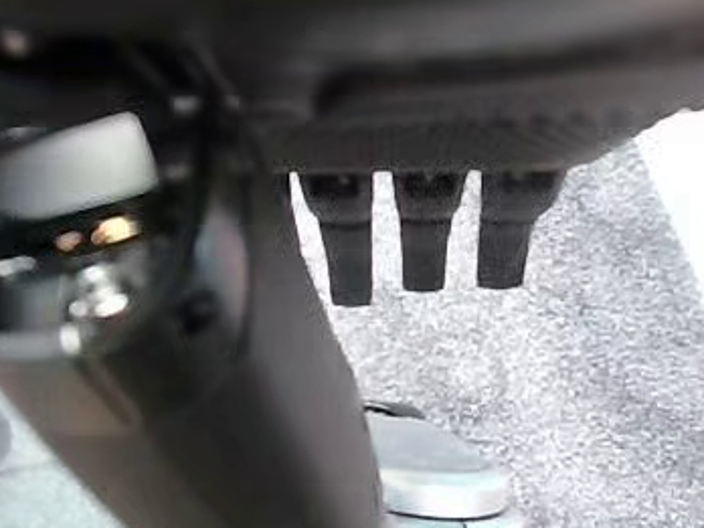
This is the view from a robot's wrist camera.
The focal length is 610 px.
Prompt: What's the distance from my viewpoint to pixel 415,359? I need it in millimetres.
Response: 573 mm, roughly.

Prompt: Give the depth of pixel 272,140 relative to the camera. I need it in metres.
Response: That's 0.067 m.

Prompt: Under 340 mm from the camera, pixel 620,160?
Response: No.

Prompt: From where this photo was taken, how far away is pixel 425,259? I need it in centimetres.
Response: That's 15.2 cm.

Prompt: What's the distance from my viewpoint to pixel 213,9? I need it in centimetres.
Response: Depth: 4.9 cm.

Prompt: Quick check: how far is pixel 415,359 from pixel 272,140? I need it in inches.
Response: Best guess: 20.5 in.

